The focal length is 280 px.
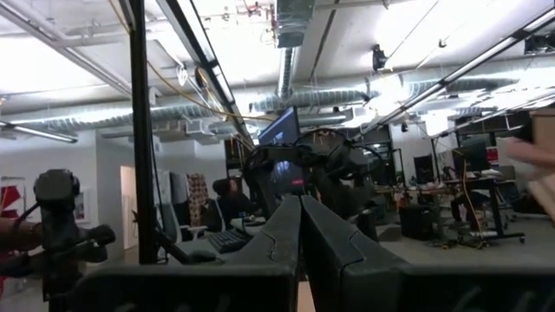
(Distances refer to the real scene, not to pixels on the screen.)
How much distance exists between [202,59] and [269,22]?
2.690 feet

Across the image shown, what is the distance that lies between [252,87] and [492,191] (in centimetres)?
372.5

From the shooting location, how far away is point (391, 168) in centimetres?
495.6

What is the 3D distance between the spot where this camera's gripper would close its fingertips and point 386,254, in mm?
48

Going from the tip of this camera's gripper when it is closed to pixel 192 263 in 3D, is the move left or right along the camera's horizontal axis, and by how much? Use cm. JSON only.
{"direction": "left", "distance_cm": 23.9}

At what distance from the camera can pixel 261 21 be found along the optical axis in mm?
2948

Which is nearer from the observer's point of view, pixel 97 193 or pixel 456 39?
pixel 456 39

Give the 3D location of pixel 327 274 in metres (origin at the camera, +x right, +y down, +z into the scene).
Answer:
(0.013, 0.029, 0.071)

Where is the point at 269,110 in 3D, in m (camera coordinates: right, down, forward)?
(-0.098, -0.767, 4.488)

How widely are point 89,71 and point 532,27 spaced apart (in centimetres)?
524.2

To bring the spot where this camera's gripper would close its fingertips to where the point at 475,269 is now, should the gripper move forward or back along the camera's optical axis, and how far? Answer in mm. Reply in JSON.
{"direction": "back", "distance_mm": 74}

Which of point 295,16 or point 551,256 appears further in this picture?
point 551,256

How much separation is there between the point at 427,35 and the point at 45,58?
469.0cm

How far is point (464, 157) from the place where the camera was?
3.892 m

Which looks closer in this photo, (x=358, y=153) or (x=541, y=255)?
(x=358, y=153)

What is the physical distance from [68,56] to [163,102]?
1.367 m

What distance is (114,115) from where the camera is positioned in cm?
432.2

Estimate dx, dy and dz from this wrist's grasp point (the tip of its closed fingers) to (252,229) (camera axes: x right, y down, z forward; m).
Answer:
(-0.114, 0.304, 1.176)

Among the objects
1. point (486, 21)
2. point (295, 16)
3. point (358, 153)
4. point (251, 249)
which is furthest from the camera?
point (486, 21)

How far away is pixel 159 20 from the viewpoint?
2757 millimetres

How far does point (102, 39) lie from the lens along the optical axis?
2.854 m

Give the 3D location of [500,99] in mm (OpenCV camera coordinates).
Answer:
(3936, -1038, 4853)

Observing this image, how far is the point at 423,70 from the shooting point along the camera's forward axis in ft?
14.101

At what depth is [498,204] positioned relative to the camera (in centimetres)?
377.5

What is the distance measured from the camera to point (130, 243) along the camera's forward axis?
197.76 inches

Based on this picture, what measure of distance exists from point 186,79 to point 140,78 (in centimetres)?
313.9

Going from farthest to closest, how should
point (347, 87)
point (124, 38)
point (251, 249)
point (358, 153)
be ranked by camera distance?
point (347, 87)
point (124, 38)
point (358, 153)
point (251, 249)
